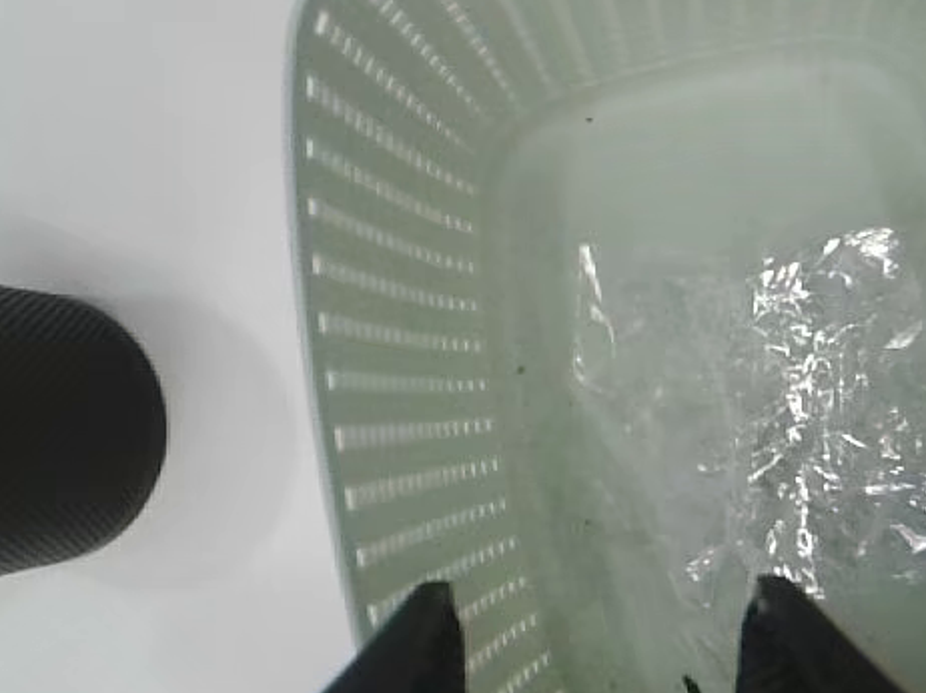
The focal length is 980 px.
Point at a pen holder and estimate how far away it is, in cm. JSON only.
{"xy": [41, 429], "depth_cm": 23.1}
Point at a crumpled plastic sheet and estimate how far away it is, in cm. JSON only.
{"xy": [842, 429], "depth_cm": 25.0}
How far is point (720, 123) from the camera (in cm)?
25.7
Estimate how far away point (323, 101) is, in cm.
18.8
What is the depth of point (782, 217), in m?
0.254
